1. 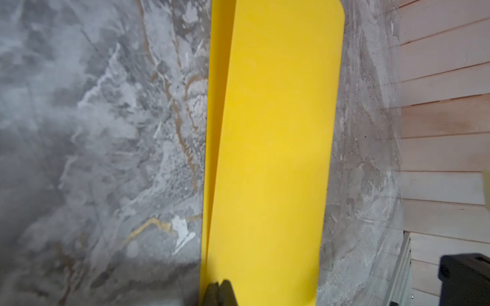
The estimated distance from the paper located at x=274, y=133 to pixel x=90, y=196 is 9.4cm.
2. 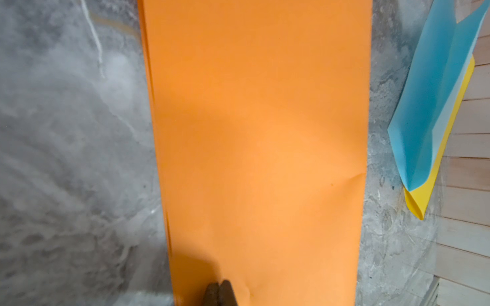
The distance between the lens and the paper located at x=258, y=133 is 9.8cm.
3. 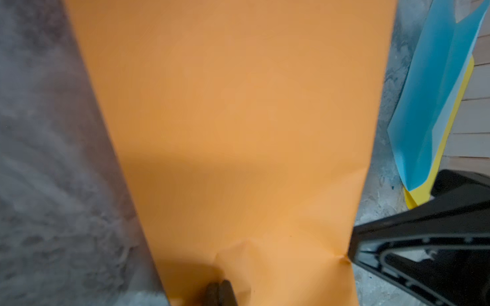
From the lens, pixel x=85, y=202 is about 5.8cm away.
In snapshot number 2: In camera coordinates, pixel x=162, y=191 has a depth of 7.4cm.
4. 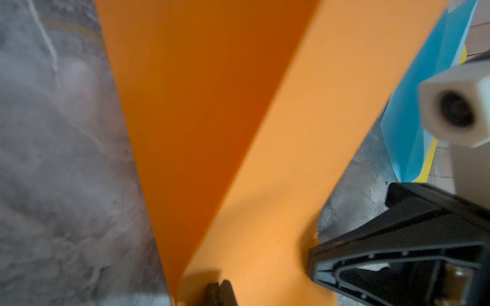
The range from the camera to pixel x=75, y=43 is 5.5cm.
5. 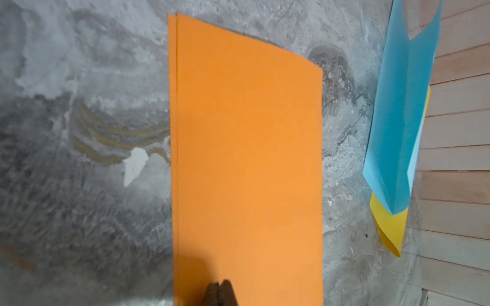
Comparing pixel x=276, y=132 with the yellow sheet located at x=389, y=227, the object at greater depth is the yellow sheet located at x=389, y=227.
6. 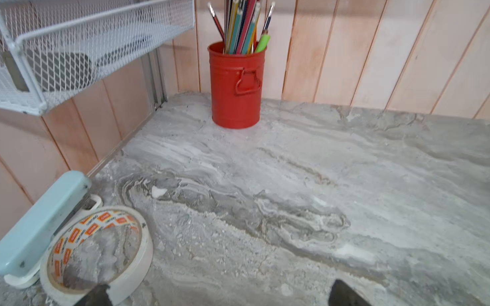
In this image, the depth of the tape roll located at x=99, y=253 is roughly 20.1cm.
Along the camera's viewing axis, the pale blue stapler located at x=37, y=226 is 18.0cm out.
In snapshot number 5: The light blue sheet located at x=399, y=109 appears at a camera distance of 30.2cm.
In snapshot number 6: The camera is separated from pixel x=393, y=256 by 22.5cm.
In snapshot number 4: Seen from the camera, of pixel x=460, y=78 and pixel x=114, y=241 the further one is pixel x=460, y=78.
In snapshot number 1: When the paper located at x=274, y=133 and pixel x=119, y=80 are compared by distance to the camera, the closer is pixel x=119, y=80.
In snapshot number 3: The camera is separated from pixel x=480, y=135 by 53.1cm.
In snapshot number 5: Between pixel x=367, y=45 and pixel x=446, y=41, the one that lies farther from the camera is pixel x=446, y=41.
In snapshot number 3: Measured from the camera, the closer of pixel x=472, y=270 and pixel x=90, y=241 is pixel x=90, y=241.
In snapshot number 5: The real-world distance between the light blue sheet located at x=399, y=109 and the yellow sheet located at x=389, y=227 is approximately 13.6cm.
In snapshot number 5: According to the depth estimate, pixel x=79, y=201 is 5.9cm from the camera.
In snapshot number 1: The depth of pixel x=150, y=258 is 7.3cm.
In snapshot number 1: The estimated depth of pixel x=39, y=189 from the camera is 5.1cm.
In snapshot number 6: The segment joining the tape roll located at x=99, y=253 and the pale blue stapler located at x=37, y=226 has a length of 5.9cm.
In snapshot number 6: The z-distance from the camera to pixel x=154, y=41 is 30.4cm.
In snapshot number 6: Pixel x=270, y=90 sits 48.8cm from the camera.
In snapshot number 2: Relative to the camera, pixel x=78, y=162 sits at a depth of 5.7cm.
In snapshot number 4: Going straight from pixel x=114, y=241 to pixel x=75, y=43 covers 5.3cm.
